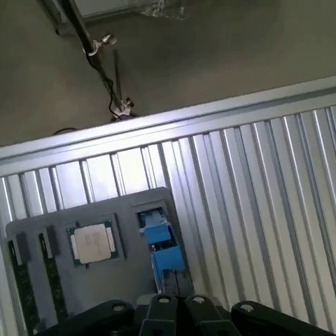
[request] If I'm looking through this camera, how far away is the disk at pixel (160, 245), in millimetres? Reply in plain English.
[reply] The depth of the disk at pixel (160, 245) is 188 millimetres.
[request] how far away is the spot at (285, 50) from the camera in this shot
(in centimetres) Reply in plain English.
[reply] In camera coordinates, the spot at (285, 50) has a depth of 125.6 centimetres.
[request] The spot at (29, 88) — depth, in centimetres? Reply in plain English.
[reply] The distance between the lens and the spot at (29, 88) is 117.3 centimetres.
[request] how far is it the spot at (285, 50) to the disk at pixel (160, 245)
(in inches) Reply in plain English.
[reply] The direct distance between the spot at (285, 50) and the disk at pixel (160, 245) works out to 52.2 inches.
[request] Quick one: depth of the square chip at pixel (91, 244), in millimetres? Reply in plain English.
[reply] The range from the camera to the square chip at pixel (91, 244) is 317 millimetres.
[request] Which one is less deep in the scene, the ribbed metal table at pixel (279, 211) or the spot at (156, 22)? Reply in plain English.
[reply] Of the ribbed metal table at pixel (279, 211) and the spot at (156, 22), the lower depth value goes to the ribbed metal table at pixel (279, 211).
